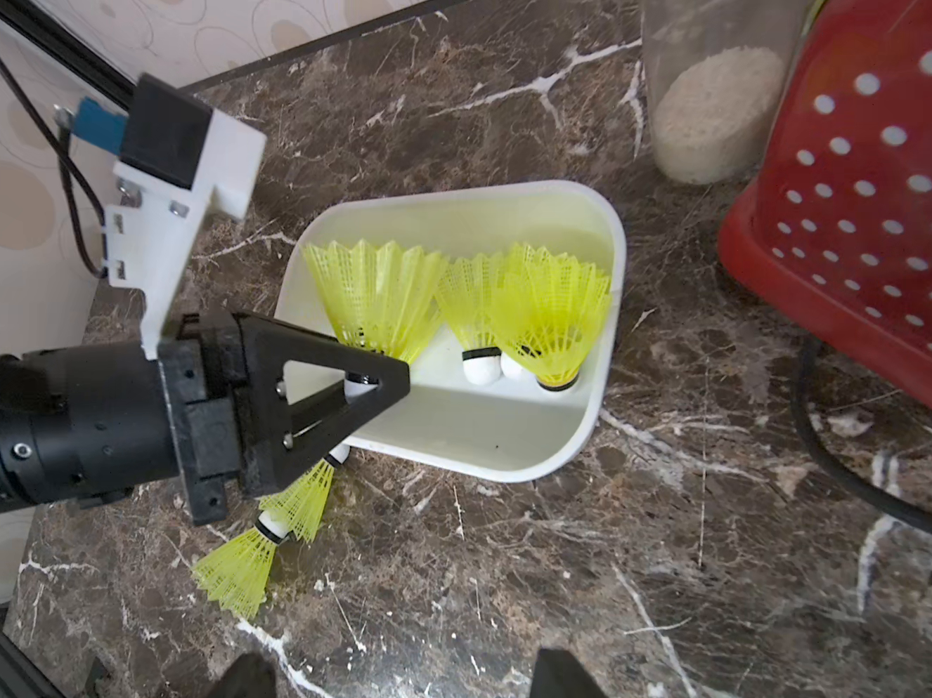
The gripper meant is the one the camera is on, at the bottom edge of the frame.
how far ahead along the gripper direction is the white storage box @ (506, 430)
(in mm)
218 mm
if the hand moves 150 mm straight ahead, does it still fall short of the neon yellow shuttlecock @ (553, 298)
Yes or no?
Yes
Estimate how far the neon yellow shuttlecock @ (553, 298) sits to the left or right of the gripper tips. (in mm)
83 mm to the right
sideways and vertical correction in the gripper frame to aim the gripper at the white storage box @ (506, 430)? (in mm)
68 mm to the right and 69 mm down
